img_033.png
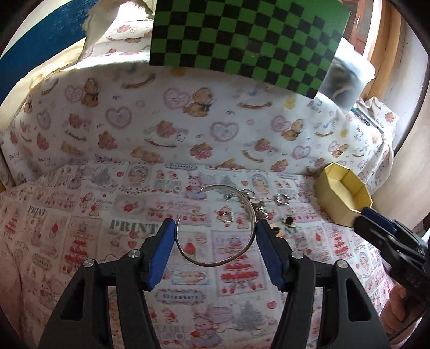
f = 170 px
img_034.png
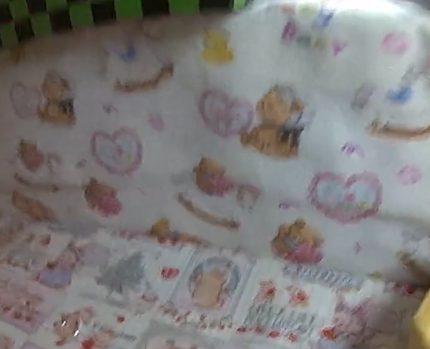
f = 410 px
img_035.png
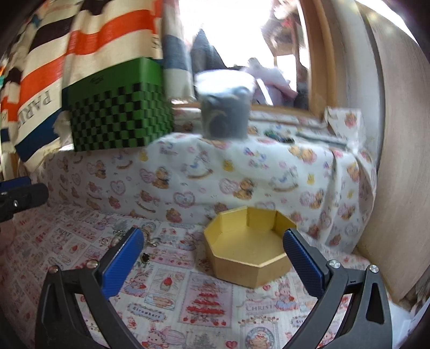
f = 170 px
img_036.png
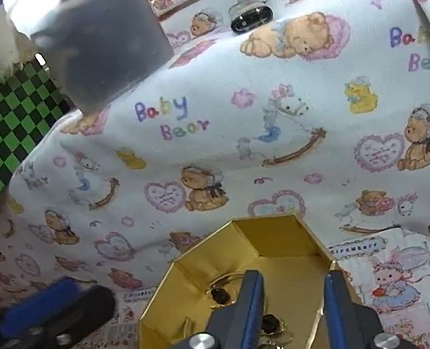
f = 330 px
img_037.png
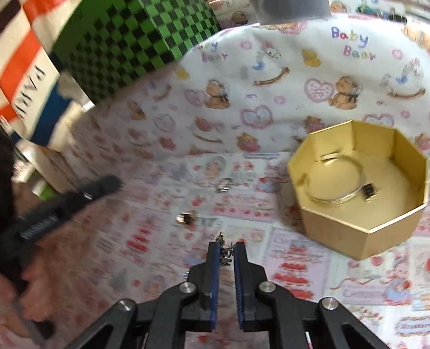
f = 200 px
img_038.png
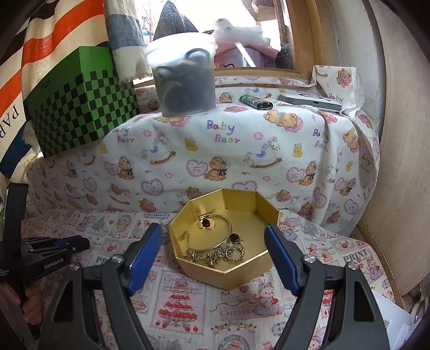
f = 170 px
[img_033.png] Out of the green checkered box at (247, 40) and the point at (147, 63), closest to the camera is the green checkered box at (247, 40).
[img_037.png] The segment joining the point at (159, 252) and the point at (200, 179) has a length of 103 millimetres.
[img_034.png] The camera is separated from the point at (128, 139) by 233 millimetres.
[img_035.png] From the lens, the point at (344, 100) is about 254 millimetres away.
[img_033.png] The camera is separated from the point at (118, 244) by 135 millimetres.
